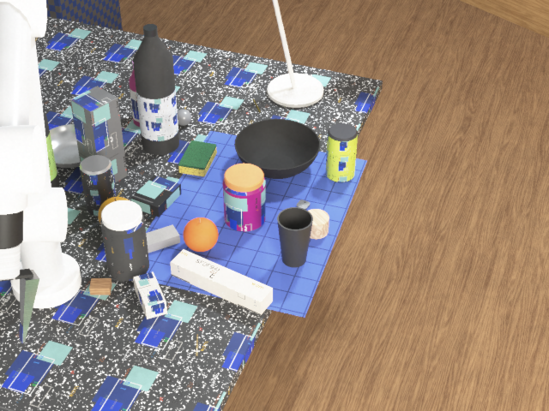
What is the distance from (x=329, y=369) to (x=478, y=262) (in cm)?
65.3

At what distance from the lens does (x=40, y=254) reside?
5.741 feet

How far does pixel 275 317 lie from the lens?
2.77 m

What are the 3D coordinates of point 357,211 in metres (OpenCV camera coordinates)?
(0.277, 0.022, 3.137)

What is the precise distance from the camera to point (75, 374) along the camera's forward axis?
168.1cm

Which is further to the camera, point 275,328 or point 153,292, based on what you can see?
point 275,328

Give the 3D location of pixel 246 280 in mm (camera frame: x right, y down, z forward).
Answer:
(-54, 145, 1813)

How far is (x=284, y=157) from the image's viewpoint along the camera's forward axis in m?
2.17

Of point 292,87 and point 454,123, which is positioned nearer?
point 292,87

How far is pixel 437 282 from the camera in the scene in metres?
2.88

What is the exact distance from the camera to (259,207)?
6.381 feet

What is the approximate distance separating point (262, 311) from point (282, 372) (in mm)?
856

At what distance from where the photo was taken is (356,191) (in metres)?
3.22

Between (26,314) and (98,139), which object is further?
(98,139)

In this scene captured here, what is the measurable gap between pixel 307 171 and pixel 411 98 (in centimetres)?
162.7

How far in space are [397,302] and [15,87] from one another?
165.5 centimetres

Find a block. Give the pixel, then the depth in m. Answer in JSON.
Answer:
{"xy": [100, 286], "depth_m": 1.827}

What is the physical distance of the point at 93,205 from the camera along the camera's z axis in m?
1.99
